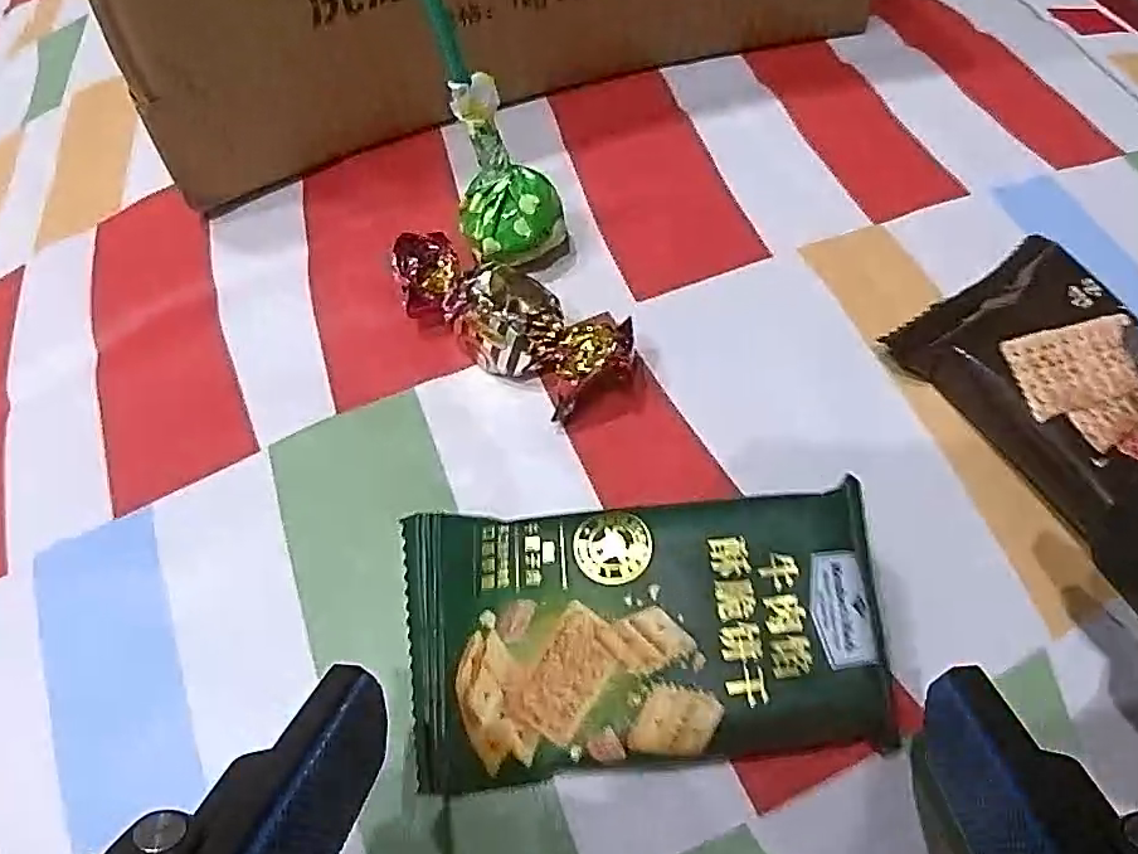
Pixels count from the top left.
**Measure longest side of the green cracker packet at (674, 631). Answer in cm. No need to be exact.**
8 cm

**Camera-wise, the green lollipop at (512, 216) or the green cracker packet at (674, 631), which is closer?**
the green cracker packet

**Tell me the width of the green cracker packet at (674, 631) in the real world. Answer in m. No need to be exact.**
0.04 m

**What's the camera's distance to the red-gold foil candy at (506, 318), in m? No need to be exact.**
0.15 m

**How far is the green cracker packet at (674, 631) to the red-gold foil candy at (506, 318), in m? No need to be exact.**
0.07 m

